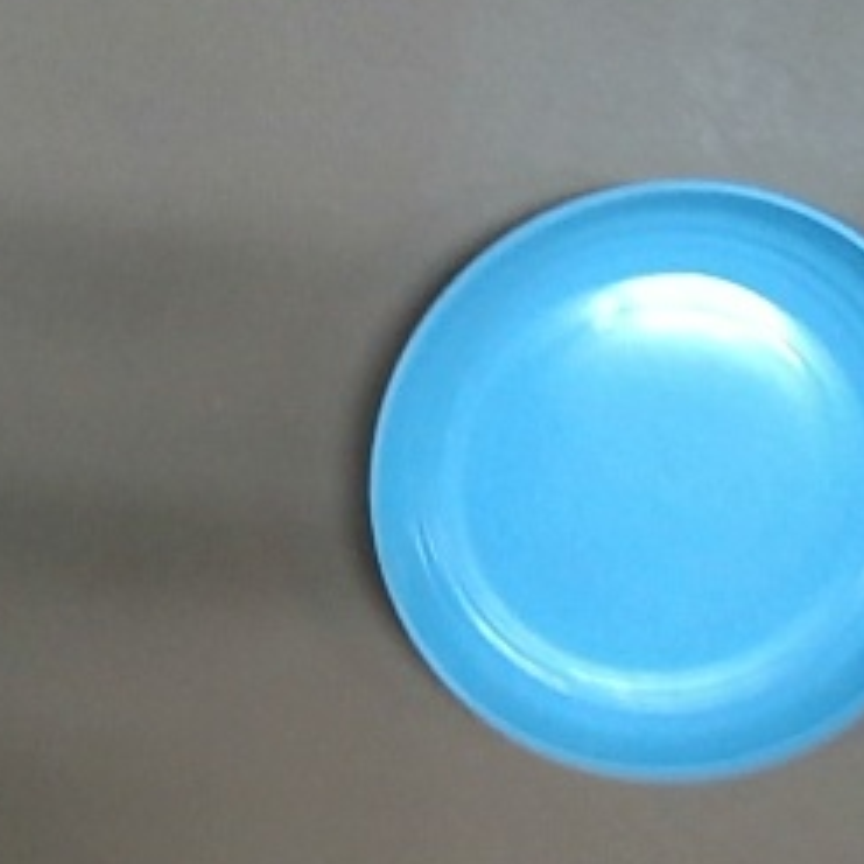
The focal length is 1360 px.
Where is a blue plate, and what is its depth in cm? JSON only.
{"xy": [680, 463], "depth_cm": 45.6}
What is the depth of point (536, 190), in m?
0.439
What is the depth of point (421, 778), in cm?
48.7
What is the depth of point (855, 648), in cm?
46.0
